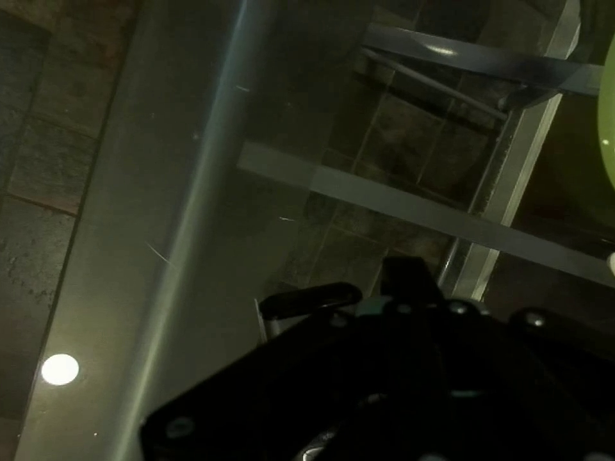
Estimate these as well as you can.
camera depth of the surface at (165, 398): 26.4 cm
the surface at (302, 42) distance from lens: 22.9 cm
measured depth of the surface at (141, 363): 25.5 cm
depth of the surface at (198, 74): 22.3 cm
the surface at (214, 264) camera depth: 24.9 cm
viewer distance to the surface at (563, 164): 27.4 cm
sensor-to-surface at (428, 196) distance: 26.4 cm
